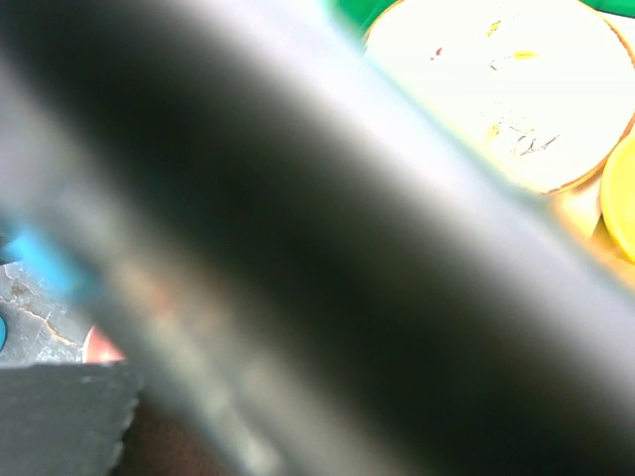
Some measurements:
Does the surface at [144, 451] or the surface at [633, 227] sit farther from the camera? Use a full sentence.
Between the surface at [144, 451] and the surface at [633, 227], the object deeper in the scene is the surface at [633, 227].
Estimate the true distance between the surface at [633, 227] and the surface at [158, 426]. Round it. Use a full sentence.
The Euclidean distance from the surface at [633, 227] to the surface at [158, 426] measures 11 in.
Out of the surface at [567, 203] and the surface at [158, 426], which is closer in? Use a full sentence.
Comparing the surface at [567, 203] with the surface at [158, 426], the nearer to the camera is the surface at [158, 426].
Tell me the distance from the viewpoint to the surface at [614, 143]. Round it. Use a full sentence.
Relative to the camera, the surface at [614, 143] sits at a depth of 10 in.
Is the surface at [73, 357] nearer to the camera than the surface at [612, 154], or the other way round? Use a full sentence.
When the surface at [612, 154] and the surface at [73, 357] are compared by distance to the camera, the closer is the surface at [612, 154].
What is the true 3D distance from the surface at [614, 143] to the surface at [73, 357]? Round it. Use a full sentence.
The actual distance between the surface at [614, 143] and the surface at [73, 357] is close to 16 in.
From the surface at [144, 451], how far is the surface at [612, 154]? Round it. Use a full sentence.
The surface at [612, 154] lies at a distance from the surface at [144, 451] of about 12 in.
